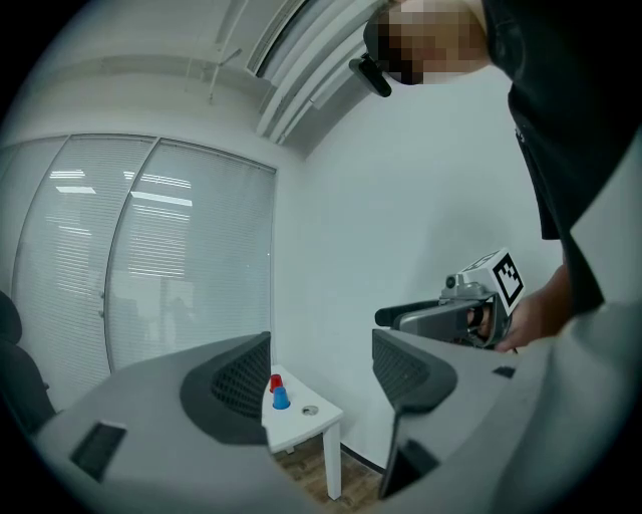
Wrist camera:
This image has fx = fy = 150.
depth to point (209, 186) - 0.884 meters
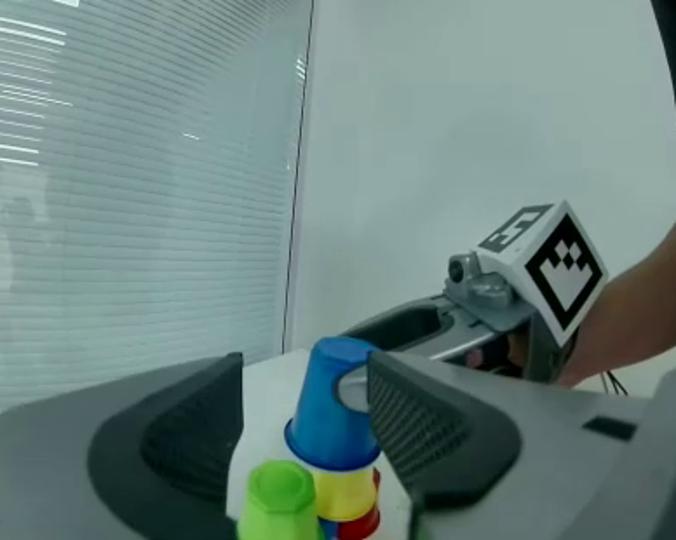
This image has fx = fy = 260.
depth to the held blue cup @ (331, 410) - 0.160 meters
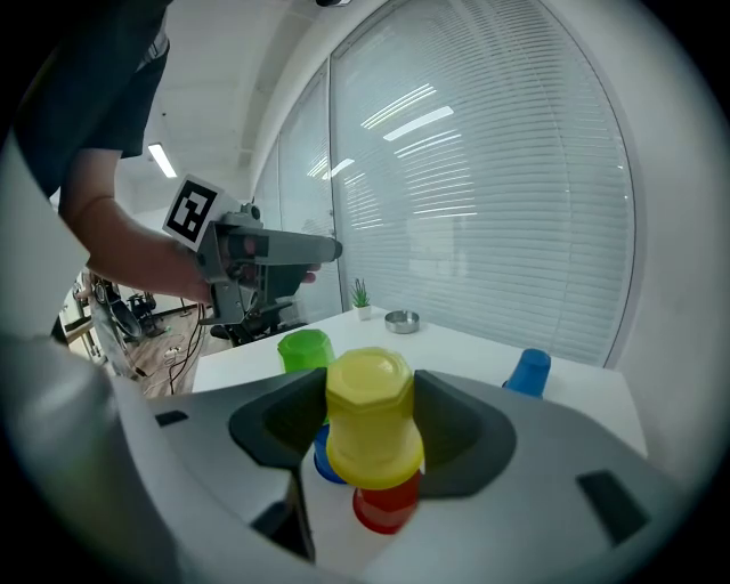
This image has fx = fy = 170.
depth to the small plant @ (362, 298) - 0.543 meters
